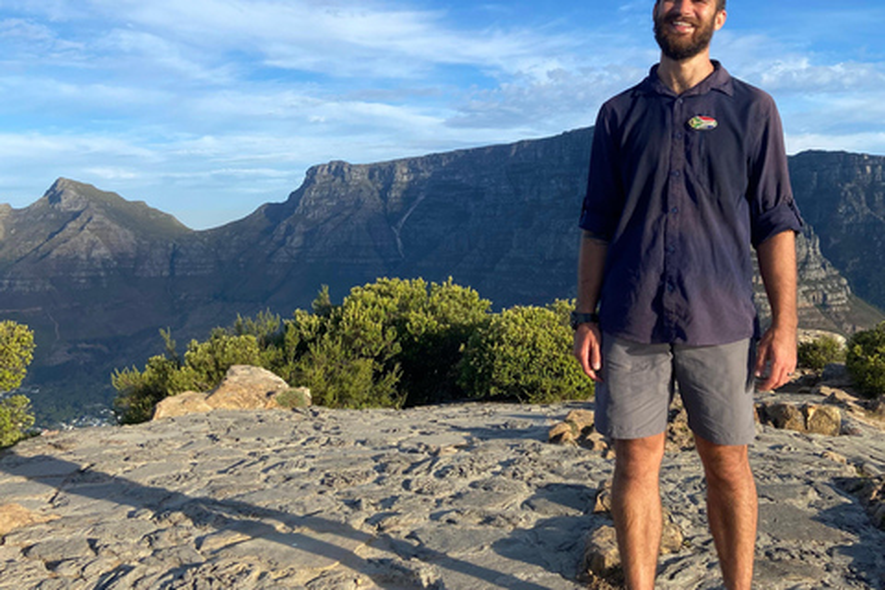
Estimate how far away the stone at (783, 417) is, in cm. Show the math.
Edges: (765, 412), (805, 419)
Physical span ≈ 35.3 cm
Span in pixels = sqrt((805 - 765)^2 + (419 - 412)^2) = 41 px
Focal length ≈ 710 px
Depth = focal length * physical span / span in pixels = 710 * 35.3 / 41 = 611.3 cm
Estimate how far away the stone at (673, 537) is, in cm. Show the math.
Edges: (668, 516), (665, 554)
Physical span ≈ 19.3 cm
Span in pixels = sqrt((668 - 665)^2 + (554 - 516)^2) = 38 px
Depth = focal length * physical span / span in pixels = 710 * 19.3 / 38 = 360.6 cm
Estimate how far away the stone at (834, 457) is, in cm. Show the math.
Edges: (821, 453), (847, 461)
Physical span ≈ 20.3 cm
Span in pixels = sqrt((847 - 821)^2 + (461 - 453)^2) = 27 px
Depth = focal length * physical span / span in pixels = 710 * 20.3 / 27 = 533.8 cm
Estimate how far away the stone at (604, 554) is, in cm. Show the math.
Edges: (603, 525), (603, 576)
Physical span ≈ 23.6 cm
Span in pixels = 576 - 525 = 51 px
Depth = focal length * physical span / span in pixels = 710 * 23.6 / 51 = 328.5 cm
